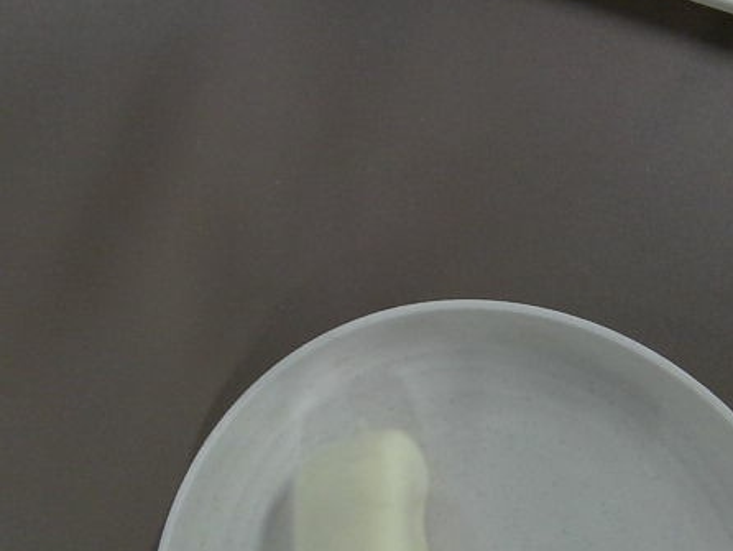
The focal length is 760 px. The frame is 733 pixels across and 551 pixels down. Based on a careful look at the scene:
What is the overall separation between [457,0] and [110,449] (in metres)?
0.209

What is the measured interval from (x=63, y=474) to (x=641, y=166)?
9.19 inches

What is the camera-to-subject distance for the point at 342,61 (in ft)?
0.940

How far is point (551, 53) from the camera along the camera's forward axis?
270 mm

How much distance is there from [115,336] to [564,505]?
17.0 centimetres

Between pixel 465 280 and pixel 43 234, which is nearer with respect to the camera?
pixel 465 280

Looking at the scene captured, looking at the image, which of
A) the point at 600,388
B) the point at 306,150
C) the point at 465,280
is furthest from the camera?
the point at 306,150

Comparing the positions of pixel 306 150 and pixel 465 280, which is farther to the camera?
pixel 306 150

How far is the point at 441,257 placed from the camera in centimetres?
26.6

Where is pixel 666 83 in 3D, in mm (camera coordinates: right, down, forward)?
(103, -66, 260)

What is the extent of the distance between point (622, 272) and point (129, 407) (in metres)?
0.181

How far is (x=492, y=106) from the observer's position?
0.271 metres

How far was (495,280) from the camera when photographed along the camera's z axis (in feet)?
0.855

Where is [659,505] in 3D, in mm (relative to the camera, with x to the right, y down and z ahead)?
(88, 69, 232)

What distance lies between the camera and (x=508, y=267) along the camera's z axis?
0.854ft

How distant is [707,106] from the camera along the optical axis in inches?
10.06

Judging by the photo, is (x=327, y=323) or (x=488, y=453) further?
(x=327, y=323)

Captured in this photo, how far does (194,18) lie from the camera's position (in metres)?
0.303

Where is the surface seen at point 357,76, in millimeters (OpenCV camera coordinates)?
(-3, -75, 284)

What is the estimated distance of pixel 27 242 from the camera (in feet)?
0.988

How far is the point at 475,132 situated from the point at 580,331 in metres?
0.083

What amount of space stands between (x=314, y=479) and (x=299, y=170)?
0.111 meters

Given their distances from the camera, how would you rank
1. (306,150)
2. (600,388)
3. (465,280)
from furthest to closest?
1. (306,150)
2. (465,280)
3. (600,388)
